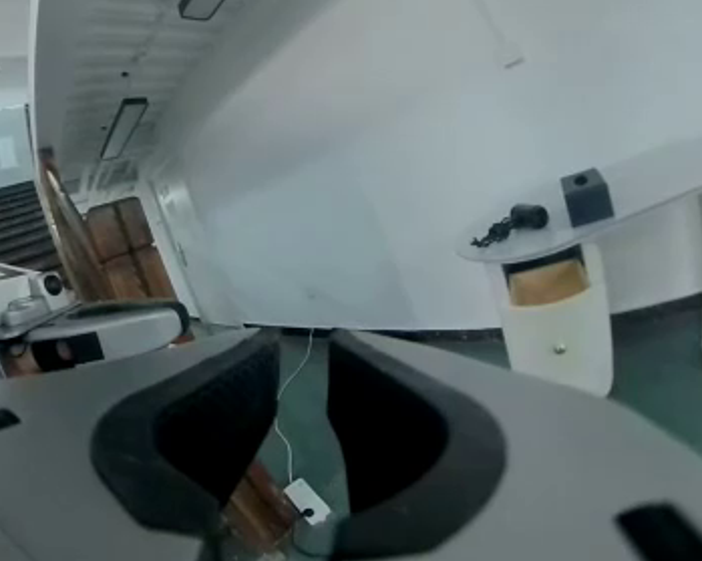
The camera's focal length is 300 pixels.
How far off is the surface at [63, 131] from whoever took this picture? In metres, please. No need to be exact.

~1.56 metres

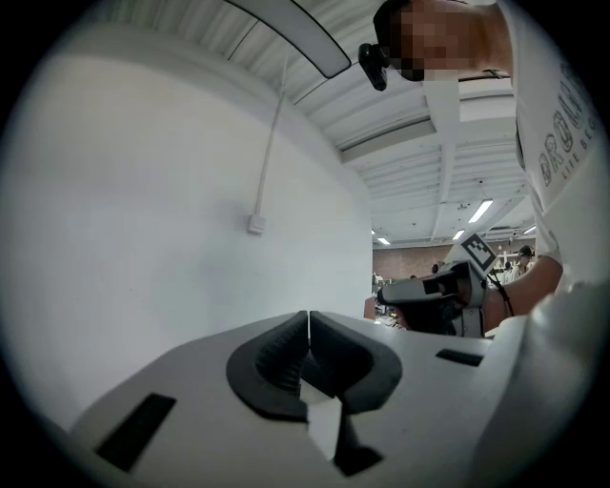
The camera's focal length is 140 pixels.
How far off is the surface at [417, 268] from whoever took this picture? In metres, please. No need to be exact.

~4.84 metres

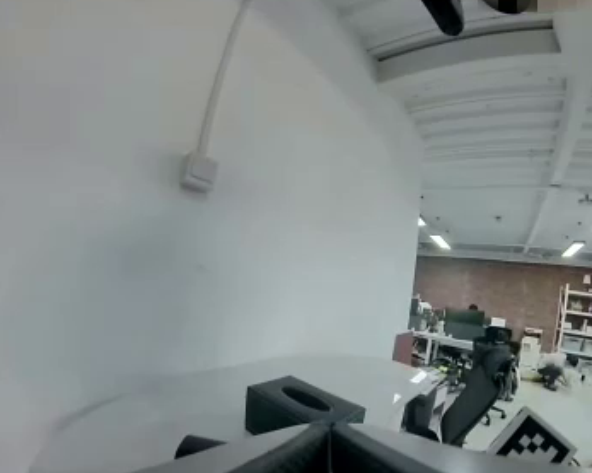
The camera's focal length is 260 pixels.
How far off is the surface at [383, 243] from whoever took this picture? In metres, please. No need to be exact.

~1.61 metres

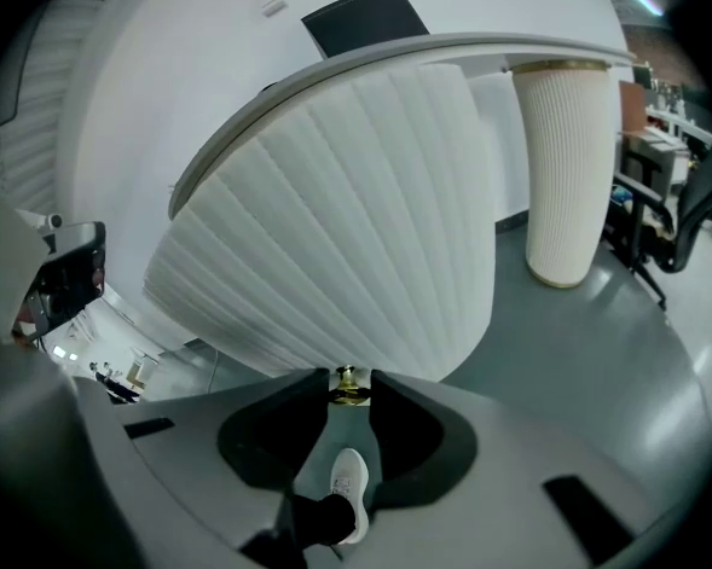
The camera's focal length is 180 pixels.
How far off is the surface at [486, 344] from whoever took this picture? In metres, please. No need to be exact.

~0.56 metres

